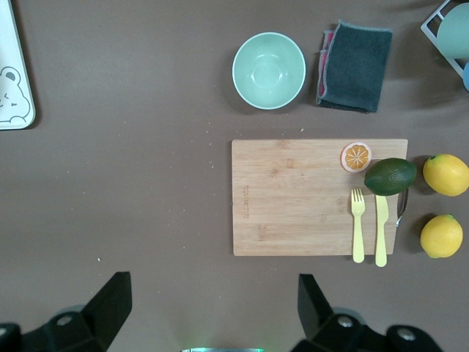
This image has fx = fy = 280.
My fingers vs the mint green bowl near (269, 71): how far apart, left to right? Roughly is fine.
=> About 7 cm to the right.
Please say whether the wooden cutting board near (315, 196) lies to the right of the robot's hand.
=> yes
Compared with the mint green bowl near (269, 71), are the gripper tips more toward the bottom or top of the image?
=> The gripper tips are nearer the bottom of the image than the mint green bowl near (269, 71).
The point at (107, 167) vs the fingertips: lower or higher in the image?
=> The point at (107, 167) is higher in the image.
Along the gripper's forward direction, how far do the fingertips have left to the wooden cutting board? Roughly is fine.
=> Approx. 39 cm.
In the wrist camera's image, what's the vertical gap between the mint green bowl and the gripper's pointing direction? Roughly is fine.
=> 21 cm up.
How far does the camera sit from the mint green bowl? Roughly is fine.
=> About 50 cm.
